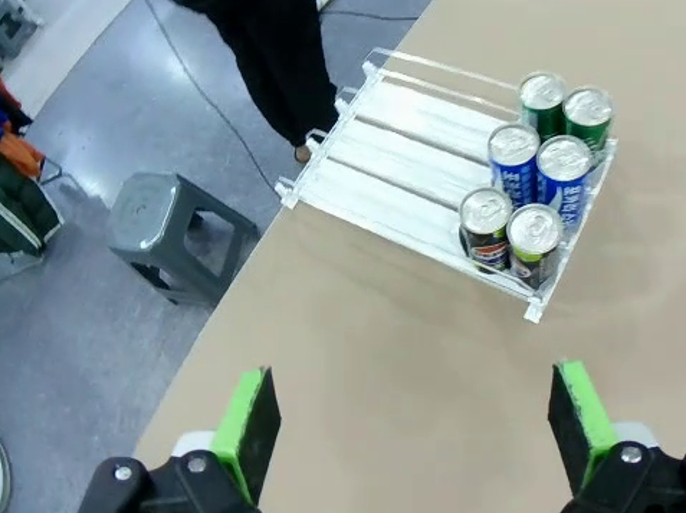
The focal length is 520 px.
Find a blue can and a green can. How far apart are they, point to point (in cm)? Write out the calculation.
Blue can: at (514, 141), depth ≈ 50.4 cm
Green can: at (542, 91), depth ≈ 52.4 cm
Difference across the image ≈ 6.8 cm
Depth difference = 52.4 − 50.4 = 2.0 cm
Total distance = √(difference across the image² + depth difference²) = √(6.8² + 2.0²) = 7.1 cm
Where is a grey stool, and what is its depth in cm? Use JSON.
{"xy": [158, 206], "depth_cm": 138.3}
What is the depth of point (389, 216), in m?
0.653
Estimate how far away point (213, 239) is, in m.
1.785
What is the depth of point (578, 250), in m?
0.587
